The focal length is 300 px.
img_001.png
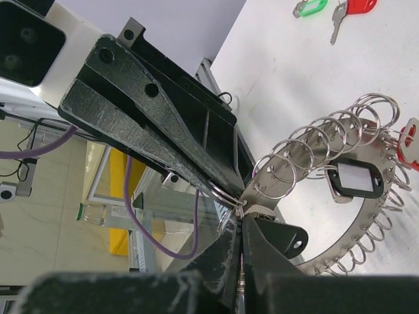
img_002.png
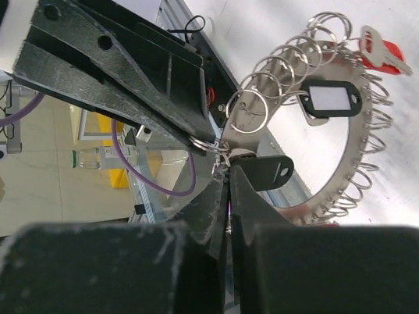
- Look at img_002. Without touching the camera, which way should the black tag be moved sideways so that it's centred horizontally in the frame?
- Left
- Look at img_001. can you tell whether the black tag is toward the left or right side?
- Right
